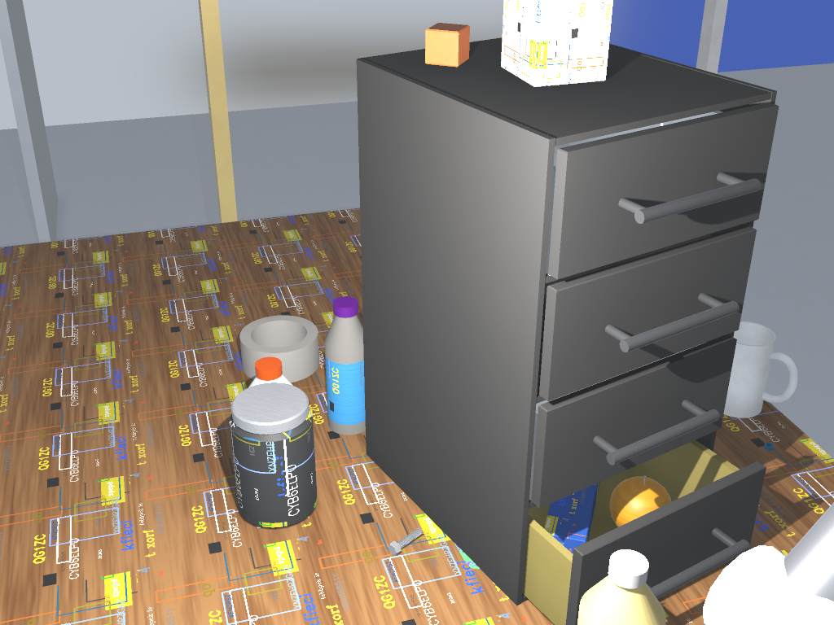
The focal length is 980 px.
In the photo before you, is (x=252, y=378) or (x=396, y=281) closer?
(x=396, y=281)

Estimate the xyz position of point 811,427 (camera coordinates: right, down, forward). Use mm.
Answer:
(1114, 325, 2776)

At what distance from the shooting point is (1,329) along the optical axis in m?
1.445

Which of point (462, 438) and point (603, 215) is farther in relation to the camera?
point (462, 438)

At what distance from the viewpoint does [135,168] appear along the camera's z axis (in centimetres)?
465.6

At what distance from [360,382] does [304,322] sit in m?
0.216

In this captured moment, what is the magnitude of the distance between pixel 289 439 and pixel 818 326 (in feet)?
8.962

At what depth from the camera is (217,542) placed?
1.038 meters

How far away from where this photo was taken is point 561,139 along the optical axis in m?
0.745

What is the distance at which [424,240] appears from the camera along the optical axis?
932 mm

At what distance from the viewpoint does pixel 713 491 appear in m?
0.934

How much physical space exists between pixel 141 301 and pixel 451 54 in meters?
0.788

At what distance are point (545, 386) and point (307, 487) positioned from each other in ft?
1.094

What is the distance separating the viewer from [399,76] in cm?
89.9

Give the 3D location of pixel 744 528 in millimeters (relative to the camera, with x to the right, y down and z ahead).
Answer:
(332, 219, 995)

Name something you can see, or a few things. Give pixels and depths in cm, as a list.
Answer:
- jar [274,455]: 100.6 cm
- cube [447,44]: 92.3 cm

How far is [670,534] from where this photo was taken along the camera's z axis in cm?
92.1

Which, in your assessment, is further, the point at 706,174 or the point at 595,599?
the point at 706,174
